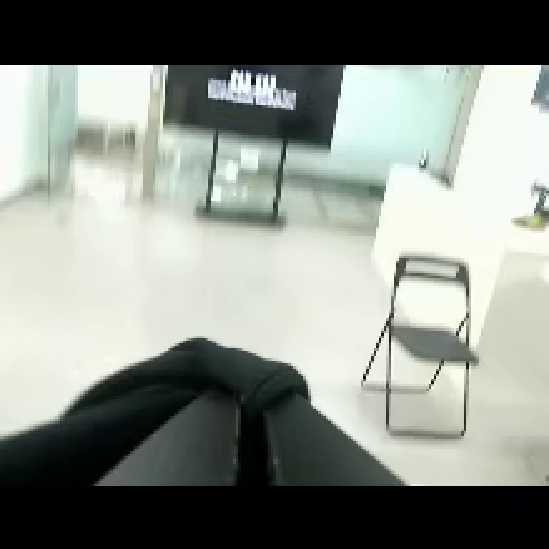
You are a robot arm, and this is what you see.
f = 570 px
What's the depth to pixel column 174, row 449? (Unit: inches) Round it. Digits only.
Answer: 4
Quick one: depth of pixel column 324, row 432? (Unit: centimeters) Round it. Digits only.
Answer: 12
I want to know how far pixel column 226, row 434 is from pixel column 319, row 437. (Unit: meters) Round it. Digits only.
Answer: 0.02
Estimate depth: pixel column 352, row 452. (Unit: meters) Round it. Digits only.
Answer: 0.11
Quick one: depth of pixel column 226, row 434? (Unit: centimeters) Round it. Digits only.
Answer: 12
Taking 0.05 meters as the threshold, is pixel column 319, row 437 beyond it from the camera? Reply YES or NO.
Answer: YES
